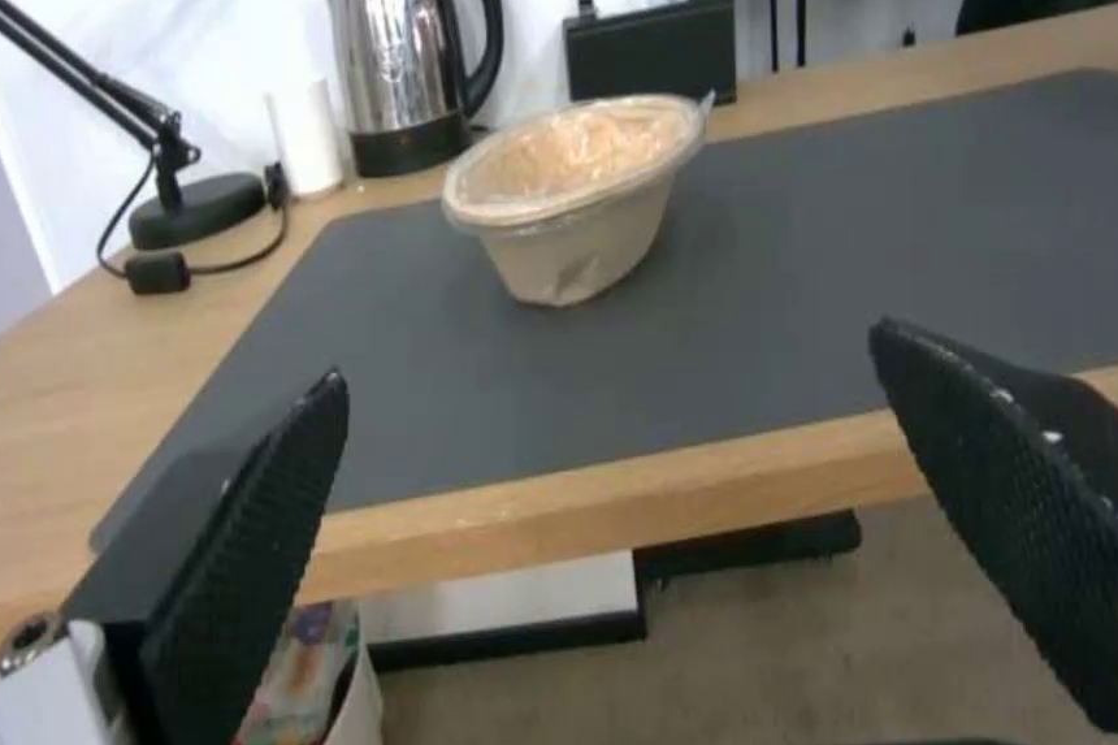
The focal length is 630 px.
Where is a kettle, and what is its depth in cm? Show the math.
Pixel: (411, 96)
Edge pixels: (334, 42), (501, 17)
Size in pixels = sqrt((501 - 334)^2 + (42 - 17)^2) = 169 px
True size ≈ 19.9 cm
Distance from the camera = focal length * true size / size in pixels = 630 * 19.9 / 169 = 74.2 cm
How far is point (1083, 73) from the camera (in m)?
0.599
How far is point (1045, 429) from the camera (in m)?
0.082
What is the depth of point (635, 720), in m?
1.091
